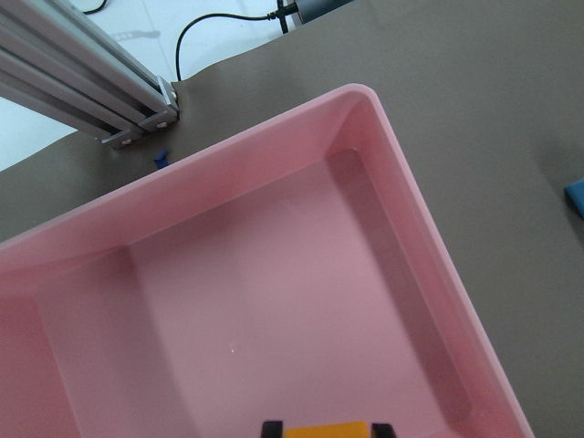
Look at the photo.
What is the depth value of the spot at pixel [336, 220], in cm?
Around 33.1 centimeters

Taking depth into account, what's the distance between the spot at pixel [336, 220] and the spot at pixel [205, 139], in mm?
Around 128 millimeters

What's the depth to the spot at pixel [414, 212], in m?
Around 0.240 meters

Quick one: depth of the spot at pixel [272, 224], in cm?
Around 33.8 centimeters

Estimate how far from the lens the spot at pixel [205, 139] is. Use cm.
Around 35.2 centimeters

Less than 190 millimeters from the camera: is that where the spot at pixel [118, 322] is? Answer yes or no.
No

